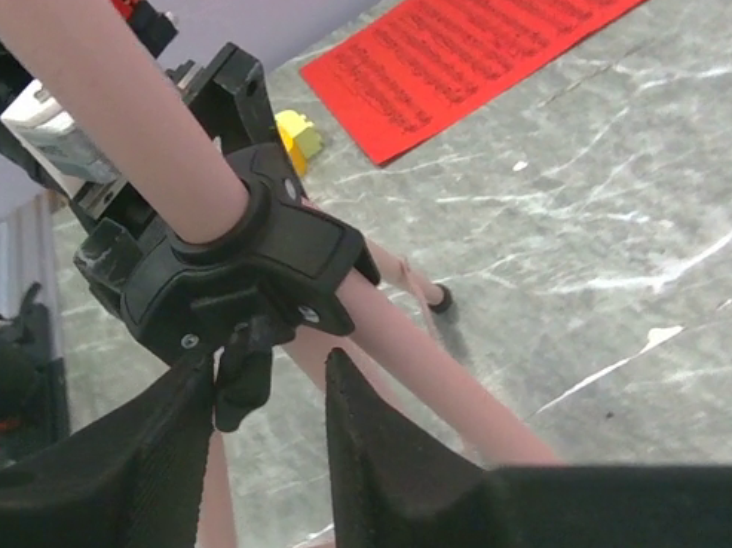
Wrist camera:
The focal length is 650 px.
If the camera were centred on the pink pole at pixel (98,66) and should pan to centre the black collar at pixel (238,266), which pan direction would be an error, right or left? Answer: Left.
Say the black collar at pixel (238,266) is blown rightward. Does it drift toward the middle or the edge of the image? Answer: The middle.
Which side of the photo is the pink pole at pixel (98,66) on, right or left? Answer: Left.
